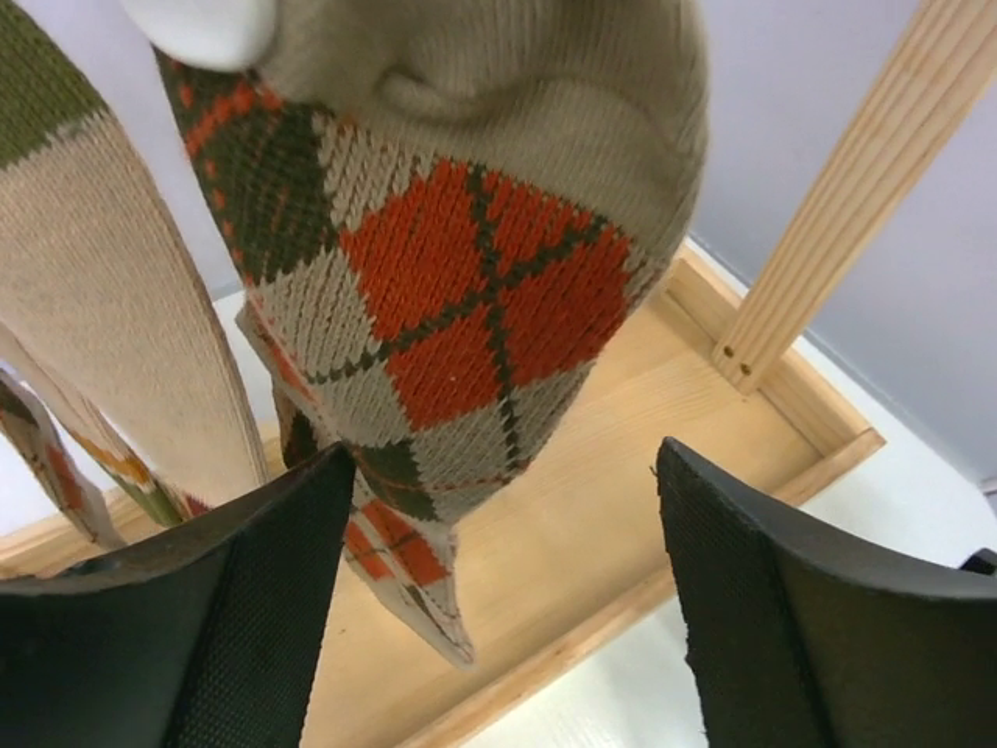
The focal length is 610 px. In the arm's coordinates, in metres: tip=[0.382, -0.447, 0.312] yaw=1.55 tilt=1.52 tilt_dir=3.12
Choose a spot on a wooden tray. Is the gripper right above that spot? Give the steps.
Wooden tray: pixel (563, 568)
Going straight down, the gripper lands at: (500, 453)
Offset right in the image ~ 0.064 m
Offset up in the image ~ 0.073 m, after correcting for the viewing angle (in raw pixels, the point is below the landing spot)
Image right, in the arm's axes = (cos(yaw), sin(yaw)) = (cos(1.55), sin(1.55)) = (0.021, 1.000)
Image up, in the arm's axes = (-sin(yaw), cos(yaw)) = (-1.000, 0.021)
Move = offset right * image right + offset up * image up = 0.064 * (0.021, 1.000) + 0.073 * (-1.000, 0.021) = (-0.072, 0.066) m
Goal = tip + move = (0.382, -0.447) + (-0.072, 0.066) = (0.310, -0.381) m
Distance to move = sqrt((-0.072)**2 + 0.066**2) = 0.098 m
Lined up (within 0.02 m)? 0.098 >= 0.02, so no
